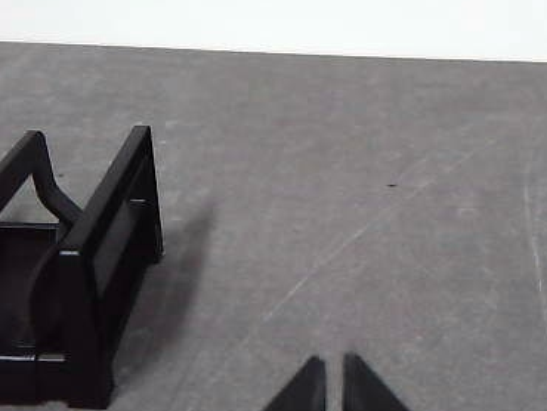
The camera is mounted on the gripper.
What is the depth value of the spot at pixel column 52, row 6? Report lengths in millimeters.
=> 715mm
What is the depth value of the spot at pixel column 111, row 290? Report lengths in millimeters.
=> 291mm
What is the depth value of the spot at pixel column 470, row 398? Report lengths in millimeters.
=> 285mm
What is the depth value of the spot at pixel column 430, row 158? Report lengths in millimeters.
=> 495mm
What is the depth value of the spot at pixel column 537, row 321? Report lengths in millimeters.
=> 330mm
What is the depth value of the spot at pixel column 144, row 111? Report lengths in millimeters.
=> 568mm
